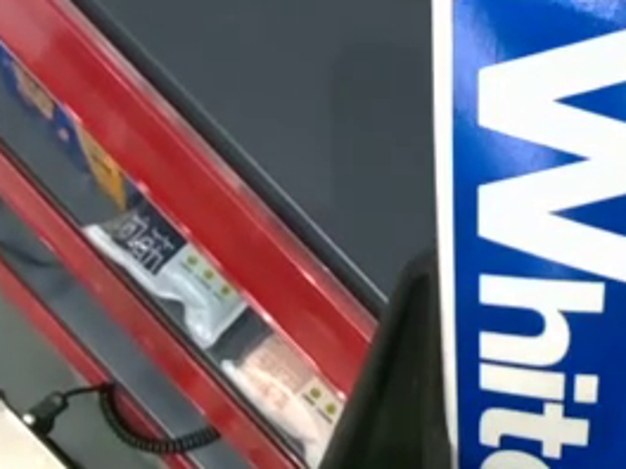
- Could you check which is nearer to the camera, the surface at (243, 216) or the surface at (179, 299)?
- The surface at (243, 216)
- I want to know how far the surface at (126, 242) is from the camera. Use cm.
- Approximately 70.7 centimeters
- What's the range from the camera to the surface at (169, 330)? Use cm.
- Approximately 71.0 centimeters
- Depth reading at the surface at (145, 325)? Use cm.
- Approximately 73.3 centimeters
